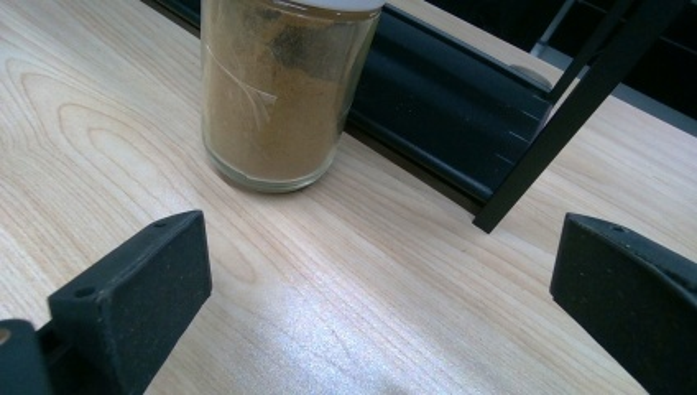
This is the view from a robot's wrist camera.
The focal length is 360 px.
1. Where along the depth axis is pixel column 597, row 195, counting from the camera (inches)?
10.8 inches.
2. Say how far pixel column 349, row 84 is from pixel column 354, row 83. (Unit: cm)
0.4 centimetres.
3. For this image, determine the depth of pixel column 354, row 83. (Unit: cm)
17.1 centimetres.
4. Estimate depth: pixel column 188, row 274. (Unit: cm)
7.9 centimetres.
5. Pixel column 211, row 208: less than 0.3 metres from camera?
Yes.
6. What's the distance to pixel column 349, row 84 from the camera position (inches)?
6.6 inches.
